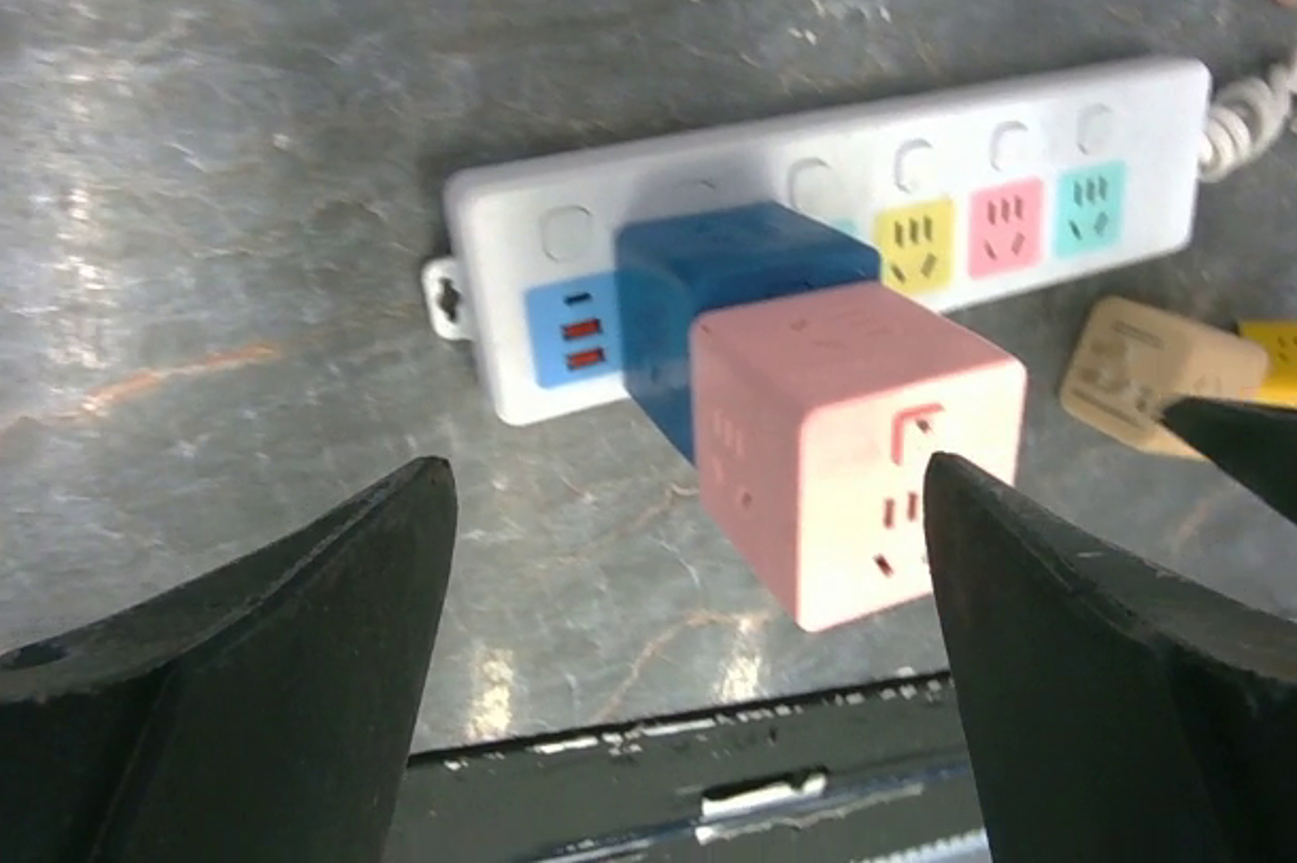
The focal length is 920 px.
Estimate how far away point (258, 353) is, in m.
0.282
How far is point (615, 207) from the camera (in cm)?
28.0
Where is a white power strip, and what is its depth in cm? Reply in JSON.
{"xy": [1011, 183], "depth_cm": 34.1}
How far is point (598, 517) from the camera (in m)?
0.354
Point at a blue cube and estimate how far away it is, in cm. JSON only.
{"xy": [723, 258], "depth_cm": 24.7}
